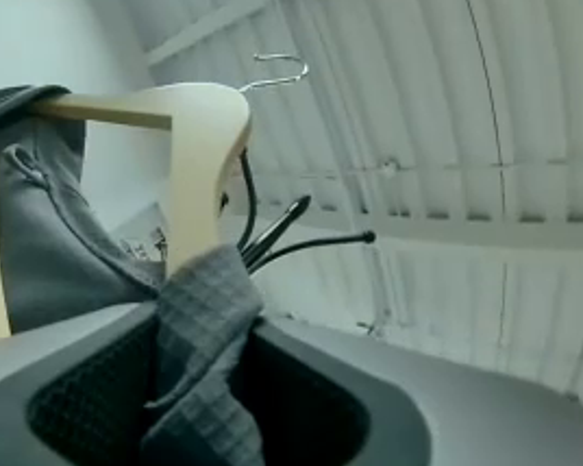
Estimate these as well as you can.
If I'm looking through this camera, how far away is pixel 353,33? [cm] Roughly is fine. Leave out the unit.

144

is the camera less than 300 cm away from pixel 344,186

yes

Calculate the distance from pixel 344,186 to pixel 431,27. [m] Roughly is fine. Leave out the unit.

0.95

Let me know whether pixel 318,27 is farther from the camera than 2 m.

no

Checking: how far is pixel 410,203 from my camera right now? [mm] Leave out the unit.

1940

